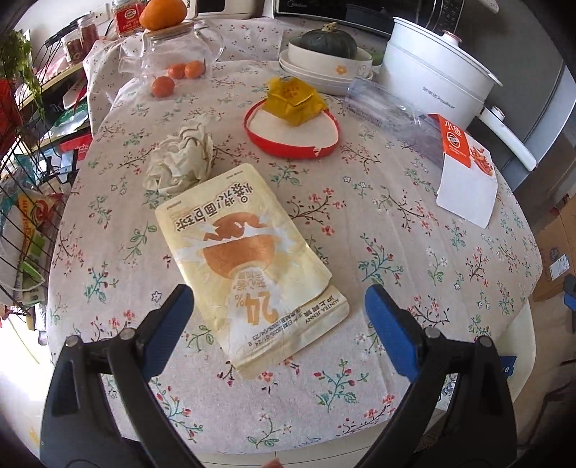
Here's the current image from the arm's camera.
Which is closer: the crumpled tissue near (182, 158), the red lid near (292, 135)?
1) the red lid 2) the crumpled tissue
2
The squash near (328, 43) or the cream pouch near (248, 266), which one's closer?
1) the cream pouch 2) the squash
1
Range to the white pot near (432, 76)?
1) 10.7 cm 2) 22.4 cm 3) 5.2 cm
2
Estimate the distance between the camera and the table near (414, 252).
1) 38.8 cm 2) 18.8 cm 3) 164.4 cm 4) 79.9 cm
2
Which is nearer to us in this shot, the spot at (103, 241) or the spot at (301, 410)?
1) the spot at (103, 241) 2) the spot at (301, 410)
2
